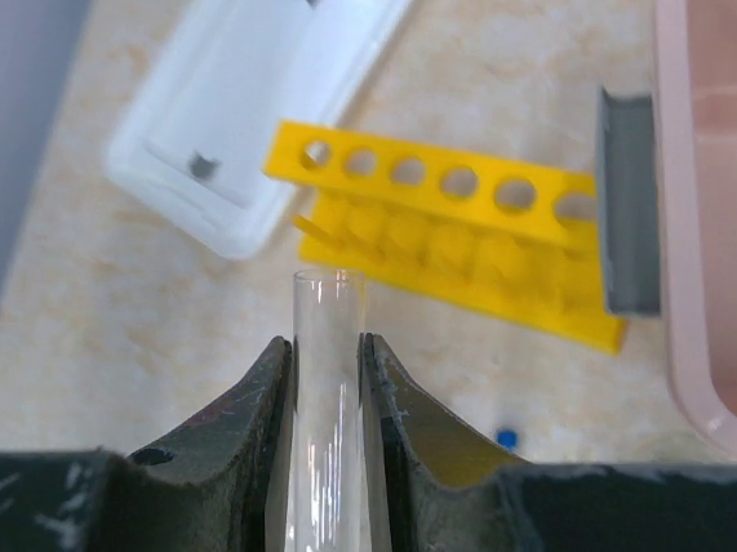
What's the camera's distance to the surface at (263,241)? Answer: 441 millimetres
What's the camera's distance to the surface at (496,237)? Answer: 376 millimetres
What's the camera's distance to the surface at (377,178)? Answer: 331 millimetres
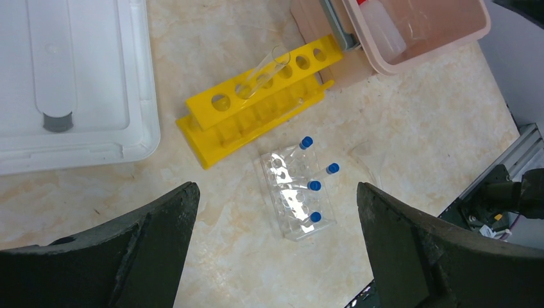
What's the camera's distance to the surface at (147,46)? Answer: 365 millimetres
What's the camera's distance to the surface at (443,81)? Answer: 622 millimetres
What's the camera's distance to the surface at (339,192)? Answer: 471 millimetres
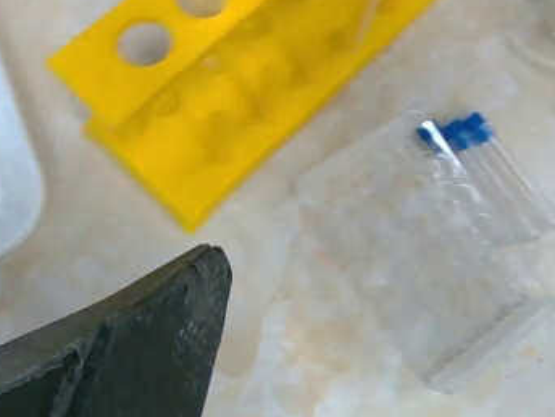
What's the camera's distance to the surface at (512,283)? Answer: 381 millimetres
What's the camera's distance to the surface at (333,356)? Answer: 372 millimetres
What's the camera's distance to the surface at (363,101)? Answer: 397 millimetres
